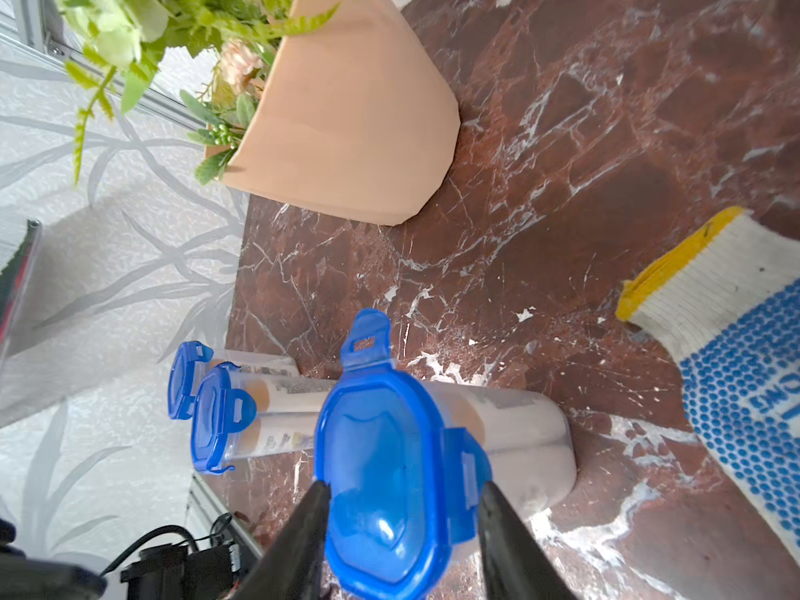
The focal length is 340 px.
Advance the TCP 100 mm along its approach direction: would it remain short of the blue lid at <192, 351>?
yes
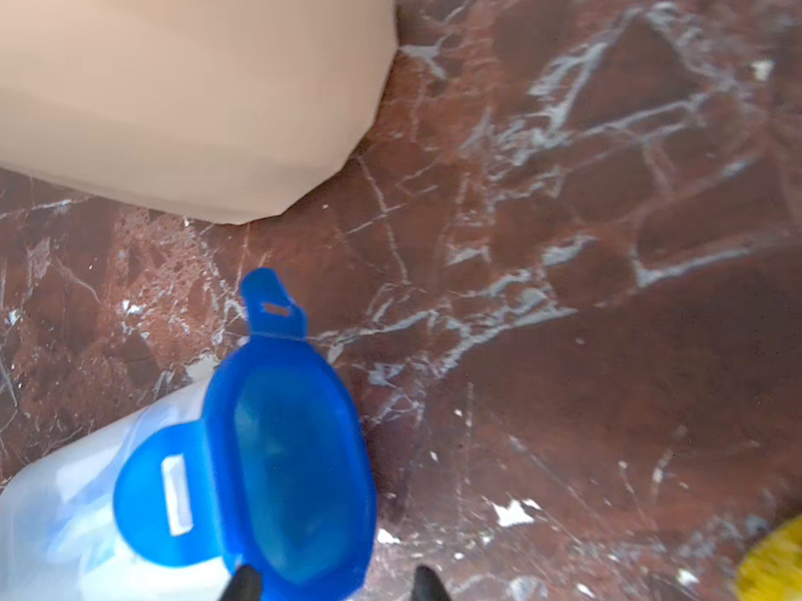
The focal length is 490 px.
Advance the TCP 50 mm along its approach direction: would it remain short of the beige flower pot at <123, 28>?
yes
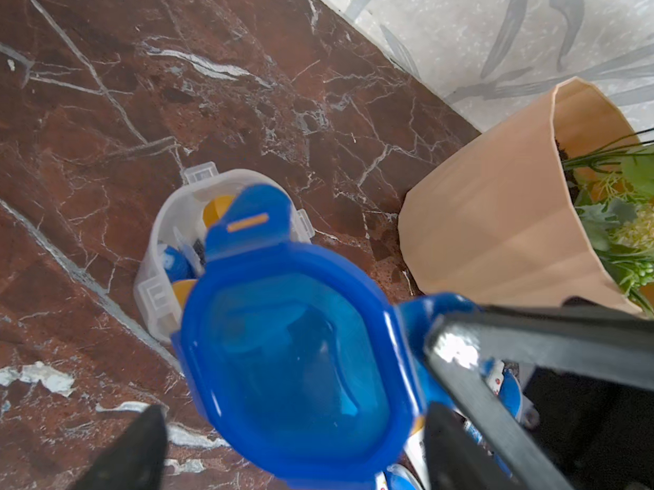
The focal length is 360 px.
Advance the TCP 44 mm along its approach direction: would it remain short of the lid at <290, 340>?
no
